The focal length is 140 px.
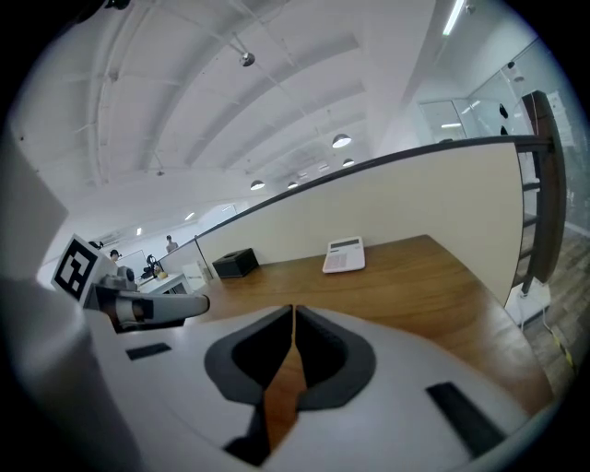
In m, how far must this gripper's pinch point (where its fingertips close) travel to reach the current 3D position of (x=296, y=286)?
0.281

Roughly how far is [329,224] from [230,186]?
210.16 inches

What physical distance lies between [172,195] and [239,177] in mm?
2443

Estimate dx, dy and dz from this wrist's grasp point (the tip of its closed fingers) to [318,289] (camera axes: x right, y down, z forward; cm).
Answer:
(6.1, 7.7, 22.2)

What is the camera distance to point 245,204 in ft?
18.153

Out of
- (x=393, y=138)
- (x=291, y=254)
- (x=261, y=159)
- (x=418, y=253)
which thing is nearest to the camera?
(x=418, y=253)

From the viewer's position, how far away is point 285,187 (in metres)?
6.043

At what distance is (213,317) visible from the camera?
1.085ft

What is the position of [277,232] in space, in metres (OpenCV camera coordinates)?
(-0.083, -0.015, 0.582)

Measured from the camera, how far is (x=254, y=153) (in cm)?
406.9

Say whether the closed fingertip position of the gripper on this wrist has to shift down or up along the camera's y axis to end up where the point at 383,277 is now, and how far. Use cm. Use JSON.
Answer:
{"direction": "down", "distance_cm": 3.8}

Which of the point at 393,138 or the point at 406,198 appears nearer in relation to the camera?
the point at 406,198

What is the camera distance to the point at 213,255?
84.7cm

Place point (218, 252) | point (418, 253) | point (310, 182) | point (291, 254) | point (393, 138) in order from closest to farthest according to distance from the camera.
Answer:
point (418, 253)
point (310, 182)
point (291, 254)
point (218, 252)
point (393, 138)

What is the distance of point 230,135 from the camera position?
3.070 meters

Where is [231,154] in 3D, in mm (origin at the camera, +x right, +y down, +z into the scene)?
(-2038, -2577, 3774)

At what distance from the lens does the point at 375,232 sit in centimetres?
42.7

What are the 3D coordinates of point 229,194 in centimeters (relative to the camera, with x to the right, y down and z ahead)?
(-254.2, -159.2, 481.2)

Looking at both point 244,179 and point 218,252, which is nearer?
point 218,252

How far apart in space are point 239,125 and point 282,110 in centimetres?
116.2

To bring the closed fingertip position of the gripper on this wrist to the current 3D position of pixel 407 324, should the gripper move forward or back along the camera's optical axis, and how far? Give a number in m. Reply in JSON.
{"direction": "forward", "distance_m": 0.045}

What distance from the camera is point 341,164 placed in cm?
508.1

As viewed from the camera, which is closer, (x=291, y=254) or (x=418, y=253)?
(x=418, y=253)

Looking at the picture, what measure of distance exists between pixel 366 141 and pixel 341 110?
1567 millimetres

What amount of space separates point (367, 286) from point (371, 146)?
16.660 feet

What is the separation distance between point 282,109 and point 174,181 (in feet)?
12.343

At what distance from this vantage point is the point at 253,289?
0.435 meters
